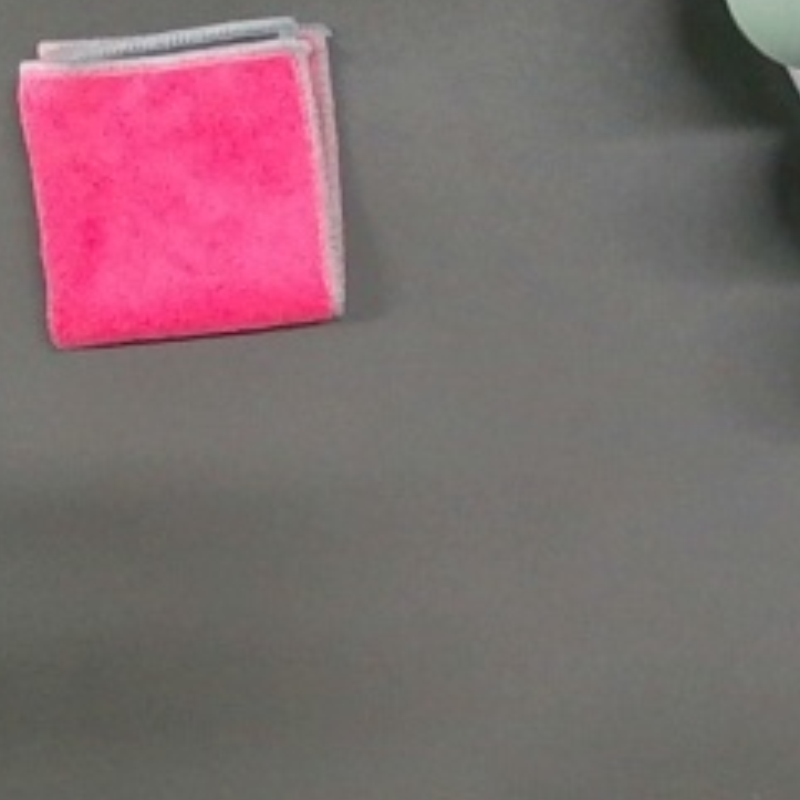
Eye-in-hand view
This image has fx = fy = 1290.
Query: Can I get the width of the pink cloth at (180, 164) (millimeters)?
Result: 122 millimeters
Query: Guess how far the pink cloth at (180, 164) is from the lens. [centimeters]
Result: 51.5 centimeters
